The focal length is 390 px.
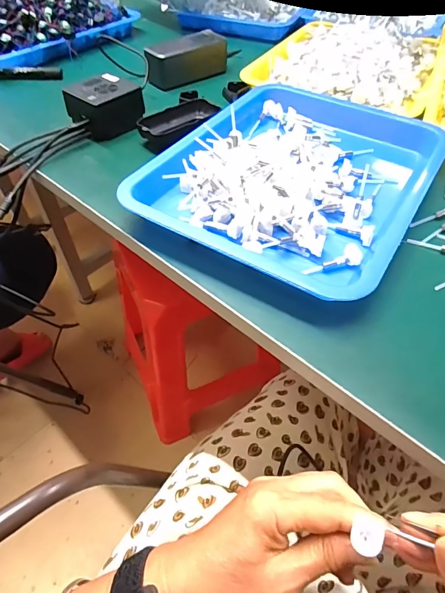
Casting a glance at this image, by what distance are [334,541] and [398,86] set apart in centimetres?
61.2

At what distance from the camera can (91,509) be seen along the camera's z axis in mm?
902

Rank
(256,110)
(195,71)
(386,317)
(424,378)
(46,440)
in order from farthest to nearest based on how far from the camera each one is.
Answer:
(46,440)
(195,71)
(256,110)
(386,317)
(424,378)

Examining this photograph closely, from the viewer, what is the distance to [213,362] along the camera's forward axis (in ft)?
3.836

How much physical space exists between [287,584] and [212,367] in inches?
37.78

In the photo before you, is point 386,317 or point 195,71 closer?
point 386,317

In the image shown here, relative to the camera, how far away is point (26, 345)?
1.100 metres

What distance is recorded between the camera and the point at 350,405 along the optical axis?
276 millimetres

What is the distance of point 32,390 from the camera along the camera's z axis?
3.488 feet

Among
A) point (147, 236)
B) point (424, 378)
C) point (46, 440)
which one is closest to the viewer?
point (424, 378)

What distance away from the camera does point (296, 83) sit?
1.865 feet

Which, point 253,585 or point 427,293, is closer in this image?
point 253,585

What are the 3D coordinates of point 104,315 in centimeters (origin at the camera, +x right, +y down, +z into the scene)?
(-38.8, 6.3, 127.5)

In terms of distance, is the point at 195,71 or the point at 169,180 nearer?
the point at 169,180

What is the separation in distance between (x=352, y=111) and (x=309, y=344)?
358 mm

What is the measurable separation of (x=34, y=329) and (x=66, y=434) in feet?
1.208

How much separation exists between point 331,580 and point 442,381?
22.6 centimetres

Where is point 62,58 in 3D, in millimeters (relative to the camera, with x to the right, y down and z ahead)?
(-280, -417, 677)

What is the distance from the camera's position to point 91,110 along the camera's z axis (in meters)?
0.475

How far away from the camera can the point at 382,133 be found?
0.497 metres

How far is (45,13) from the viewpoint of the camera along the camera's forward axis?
67.0cm

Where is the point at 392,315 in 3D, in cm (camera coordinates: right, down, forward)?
(14.3, 1.6, 32.4)

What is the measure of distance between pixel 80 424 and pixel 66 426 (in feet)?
0.118
